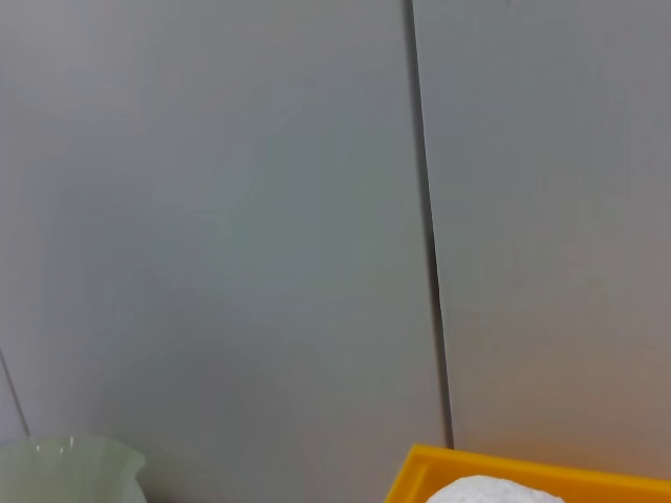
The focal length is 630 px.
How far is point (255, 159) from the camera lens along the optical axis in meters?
0.380

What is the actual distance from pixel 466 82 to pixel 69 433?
444mm

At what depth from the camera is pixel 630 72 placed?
289 millimetres

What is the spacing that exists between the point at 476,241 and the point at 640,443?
143 millimetres

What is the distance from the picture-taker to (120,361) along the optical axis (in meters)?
0.491

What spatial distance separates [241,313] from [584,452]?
22.8 centimetres

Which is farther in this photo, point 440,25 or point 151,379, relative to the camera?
point 151,379

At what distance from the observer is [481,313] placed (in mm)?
359

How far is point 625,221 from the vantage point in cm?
31.2

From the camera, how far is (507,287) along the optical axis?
1.139ft

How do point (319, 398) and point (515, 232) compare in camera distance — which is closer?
point (515, 232)

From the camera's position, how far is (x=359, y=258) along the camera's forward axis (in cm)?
37.8

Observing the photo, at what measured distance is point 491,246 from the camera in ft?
1.123

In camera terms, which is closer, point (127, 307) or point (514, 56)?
point (514, 56)

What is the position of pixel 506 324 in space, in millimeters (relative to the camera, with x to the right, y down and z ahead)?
(92, 40, 356)

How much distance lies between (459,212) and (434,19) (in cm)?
9.9

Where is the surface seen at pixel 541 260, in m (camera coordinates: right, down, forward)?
(0.104, 0.004, 0.335)

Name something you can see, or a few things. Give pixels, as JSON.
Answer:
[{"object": "paper ball", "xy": [483, 489]}, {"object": "trash can", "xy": [419, 472]}]
